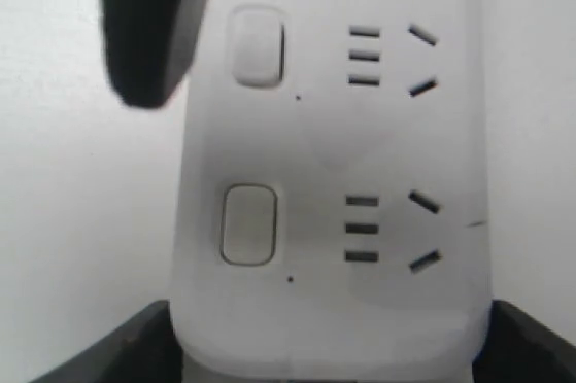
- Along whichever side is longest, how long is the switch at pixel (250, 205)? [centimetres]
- 1.7 centimetres
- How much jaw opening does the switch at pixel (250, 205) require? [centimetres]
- 1.1 centimetres
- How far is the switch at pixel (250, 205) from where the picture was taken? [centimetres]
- 10.9 centimetres
